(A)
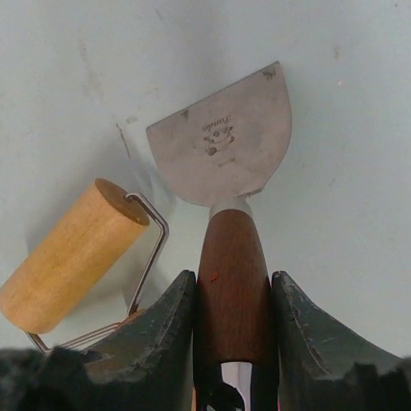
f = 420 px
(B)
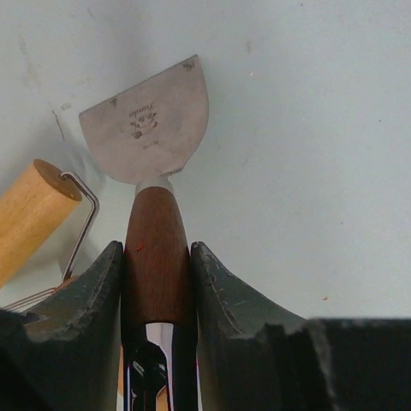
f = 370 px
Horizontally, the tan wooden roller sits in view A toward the left.
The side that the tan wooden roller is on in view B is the left.
